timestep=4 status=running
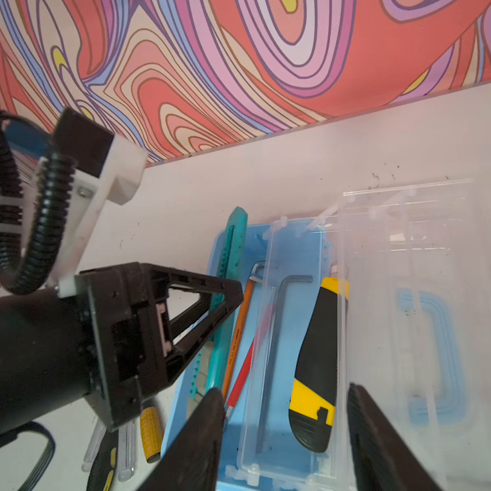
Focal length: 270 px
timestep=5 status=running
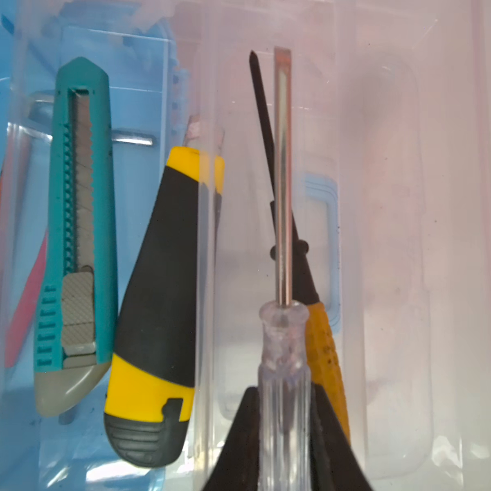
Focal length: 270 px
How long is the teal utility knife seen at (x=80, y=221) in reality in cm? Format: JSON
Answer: {"value_cm": 15.7}
